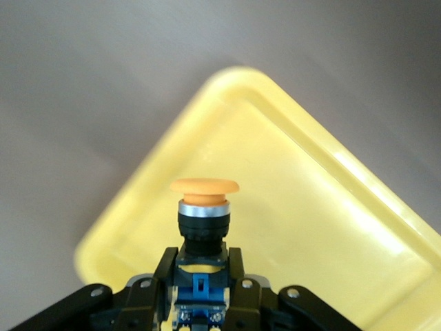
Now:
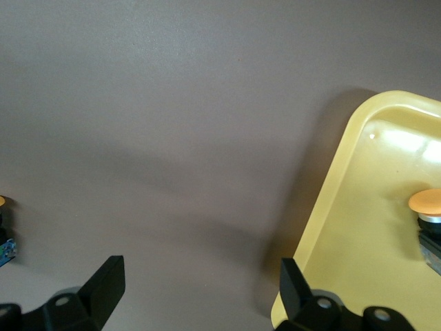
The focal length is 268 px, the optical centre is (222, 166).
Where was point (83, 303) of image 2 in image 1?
on the gripper
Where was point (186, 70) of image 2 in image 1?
out of view
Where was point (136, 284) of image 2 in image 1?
out of view
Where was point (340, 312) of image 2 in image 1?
on the gripper
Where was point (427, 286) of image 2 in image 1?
hidden
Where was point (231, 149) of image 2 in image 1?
[101, 72]
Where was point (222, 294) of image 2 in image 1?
[46, 219]
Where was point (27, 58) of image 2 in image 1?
out of view
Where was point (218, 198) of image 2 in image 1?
[72, 118]
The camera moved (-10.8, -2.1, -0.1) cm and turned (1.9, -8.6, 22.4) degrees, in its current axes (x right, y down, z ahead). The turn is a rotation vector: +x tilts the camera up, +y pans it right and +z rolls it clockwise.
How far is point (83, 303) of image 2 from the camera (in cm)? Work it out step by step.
In image 1: it moves with the camera, so can't triangulate
Depth ≈ 11.2 cm
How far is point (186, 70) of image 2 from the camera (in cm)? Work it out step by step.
In image 1: out of view, so can't triangulate
Depth ≈ 25.4 cm
